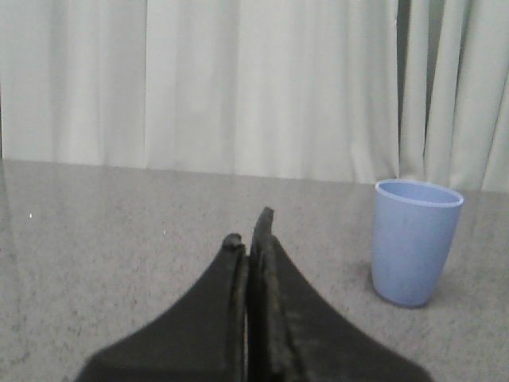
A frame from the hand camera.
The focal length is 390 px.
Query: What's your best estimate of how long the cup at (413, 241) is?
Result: Roughly 12.5 cm at its longest.
